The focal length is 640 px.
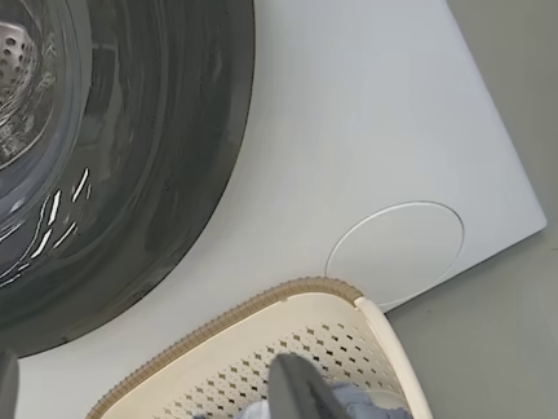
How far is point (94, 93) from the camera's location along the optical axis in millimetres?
368

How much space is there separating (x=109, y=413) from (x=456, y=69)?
0.36 m

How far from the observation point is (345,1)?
0.39m

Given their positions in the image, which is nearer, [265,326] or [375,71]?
[375,71]

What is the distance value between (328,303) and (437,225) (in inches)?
4.03

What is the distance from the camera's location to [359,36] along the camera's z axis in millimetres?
406

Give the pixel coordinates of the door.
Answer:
(187, 60)

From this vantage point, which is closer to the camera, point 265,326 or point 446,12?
point 446,12

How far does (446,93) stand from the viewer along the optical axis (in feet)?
1.46

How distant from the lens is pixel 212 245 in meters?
0.48

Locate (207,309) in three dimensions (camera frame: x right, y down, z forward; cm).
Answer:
(-5.7, 8.0, 51.7)

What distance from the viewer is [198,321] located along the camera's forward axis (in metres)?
0.52

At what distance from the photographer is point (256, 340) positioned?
1.682ft

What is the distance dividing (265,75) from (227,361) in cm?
23.4

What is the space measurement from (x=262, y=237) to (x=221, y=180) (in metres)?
0.10

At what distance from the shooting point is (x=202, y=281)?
0.50m

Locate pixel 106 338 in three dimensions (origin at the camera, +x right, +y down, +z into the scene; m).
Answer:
(-0.140, 0.106, 0.512)
